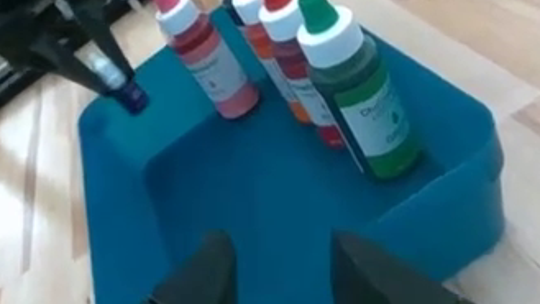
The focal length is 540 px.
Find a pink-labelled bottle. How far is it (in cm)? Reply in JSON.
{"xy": [192, 35], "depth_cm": 36.3}
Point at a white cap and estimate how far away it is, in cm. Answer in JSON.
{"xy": [332, 46], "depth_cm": 23.6}
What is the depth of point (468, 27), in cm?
34.2
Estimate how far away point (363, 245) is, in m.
0.098
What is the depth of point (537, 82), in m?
0.284
